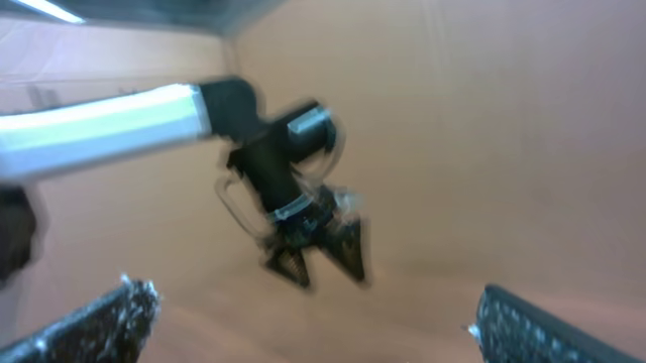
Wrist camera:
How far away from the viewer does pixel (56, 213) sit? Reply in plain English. 0.783 meters.
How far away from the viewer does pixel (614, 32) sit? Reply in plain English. 0.456 meters.
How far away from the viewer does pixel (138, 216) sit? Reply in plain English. 0.900 meters.
